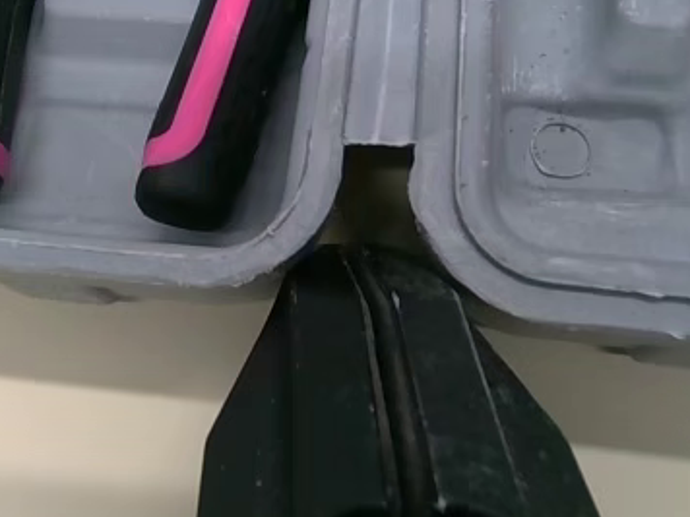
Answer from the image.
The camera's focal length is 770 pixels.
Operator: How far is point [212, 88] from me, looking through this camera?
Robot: About 0.088 m from the camera.
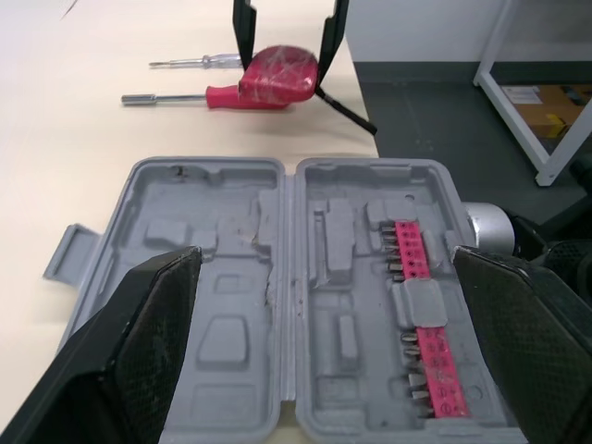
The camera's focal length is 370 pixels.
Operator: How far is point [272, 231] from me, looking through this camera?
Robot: About 0.245 m from the camera.
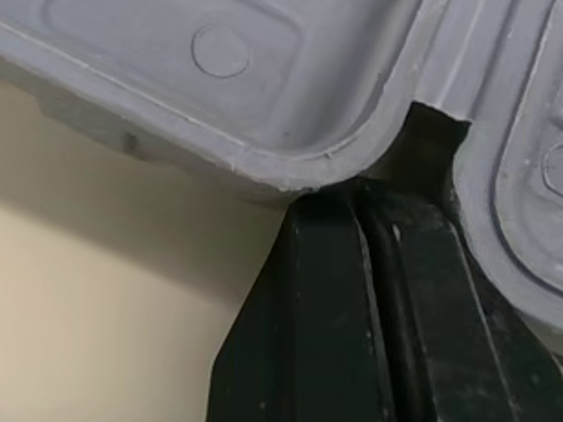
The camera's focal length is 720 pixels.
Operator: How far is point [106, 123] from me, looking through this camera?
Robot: About 0.082 m from the camera.
